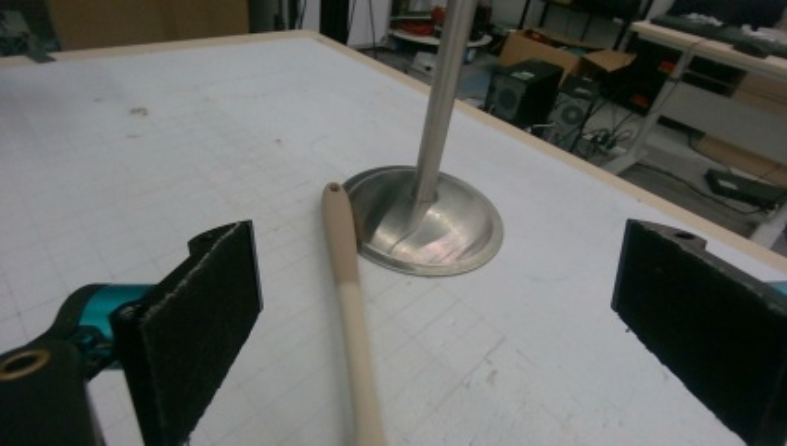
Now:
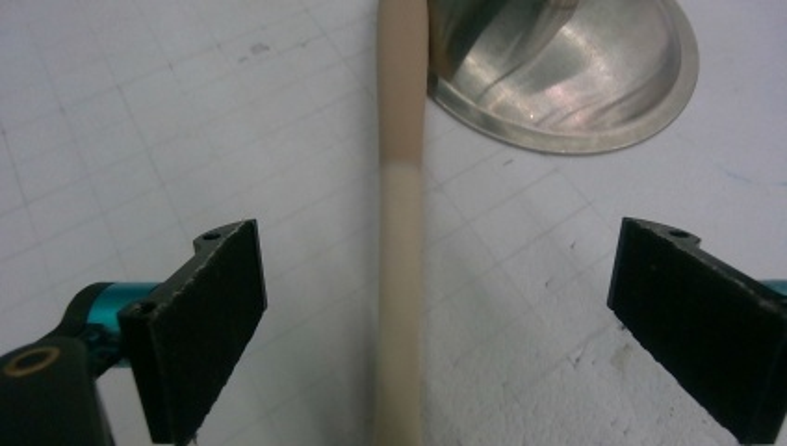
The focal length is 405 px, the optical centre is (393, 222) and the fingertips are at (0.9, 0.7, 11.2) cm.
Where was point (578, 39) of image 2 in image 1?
[439, 218]
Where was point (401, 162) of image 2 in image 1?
[349, 283]
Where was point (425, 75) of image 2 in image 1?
[355, 239]
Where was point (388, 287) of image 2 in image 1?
[350, 350]
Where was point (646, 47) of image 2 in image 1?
[476, 220]
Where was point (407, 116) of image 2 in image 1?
[348, 259]
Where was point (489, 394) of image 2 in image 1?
[419, 410]
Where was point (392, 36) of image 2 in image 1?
[333, 220]
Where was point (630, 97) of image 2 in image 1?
[473, 245]
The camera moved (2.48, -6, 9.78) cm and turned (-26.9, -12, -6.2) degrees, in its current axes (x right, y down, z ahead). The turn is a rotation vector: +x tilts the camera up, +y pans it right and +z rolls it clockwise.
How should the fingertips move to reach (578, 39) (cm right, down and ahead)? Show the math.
In image 1: (439, 218)
Lens distortion: small, but the point shifts too little to triangulate reliably
Estimated depth ≈ 18.6 cm
Right of the camera = (x - centre x) × depth / focal length = (578 - 393) × 18.6 / 405 = 8.5 cm
Down from the camera = (y - centre y) × depth / focal length = (39 - 222) × 18.6 / 405 = -8.4 cm
From the fingertips = (right, down, depth) - fingertips = (8.5, -8.4, 18.6) - (0.9, 0.7, 11.2) = (7.6, -9.1, 7.4) cm
Is that point where the fingertips would close? no
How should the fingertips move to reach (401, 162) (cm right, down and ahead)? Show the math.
In image 1: (349, 283)
Lens distortion: small
With the camera's turn undone = (349, 283) rotated by (26.9, 12, 6.2) degrees = (440, 87)
Shift in y = 87 - 162 = -75 px
Pixels from centre = 87 - 222 = -135 px
Depth = (focal length × move down - pixels from centre × move ahead) / shift = (405 × (-6) - (-135) × 9.78) / (-75) = (-2430 - (-1320.3)) / (-75) = -1109.7 / (-75) = 14.8 cm
Right of the camera = (x - centre x) × depth / focal length = (401 - 393) × 14.8 / 405 = 0.3 cm
Down from the camera = (y - centre y) × depth / focal length = (162 - 222) × 14.8 / 405 = -2.2 cm
From the fingertips = (right, down, depth) - fingertips = (0.3, -2.2, 14.8) - (0.9, 0.7, 11.2) = (-0.6, -2.9, 3.6) cm
Is that point where the fingertips would close? no
